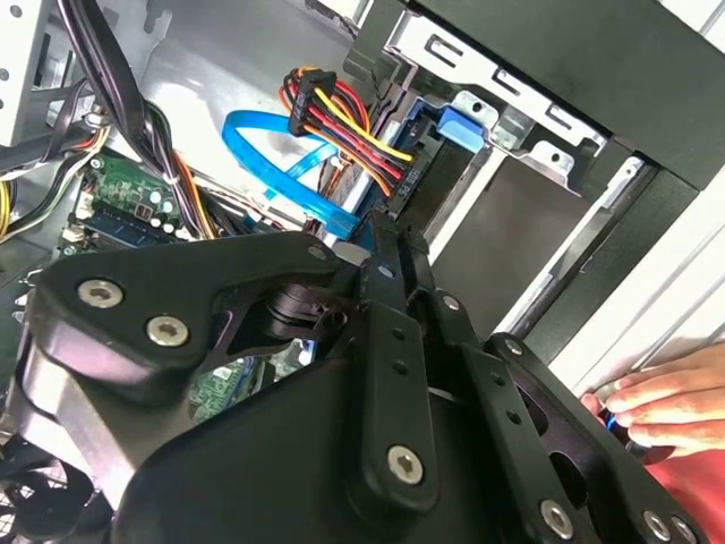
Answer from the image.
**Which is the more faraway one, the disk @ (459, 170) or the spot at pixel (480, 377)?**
the disk @ (459, 170)

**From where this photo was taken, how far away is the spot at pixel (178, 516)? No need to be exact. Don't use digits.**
fifty-two millimetres

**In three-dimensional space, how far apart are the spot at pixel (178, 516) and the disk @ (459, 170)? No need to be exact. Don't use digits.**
one hundred fifty millimetres

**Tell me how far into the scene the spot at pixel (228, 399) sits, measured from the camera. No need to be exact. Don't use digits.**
three hundred eighty-nine millimetres

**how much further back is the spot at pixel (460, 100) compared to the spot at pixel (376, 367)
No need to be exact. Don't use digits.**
seventy-four millimetres

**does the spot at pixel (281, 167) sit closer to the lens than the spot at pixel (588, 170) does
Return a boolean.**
false

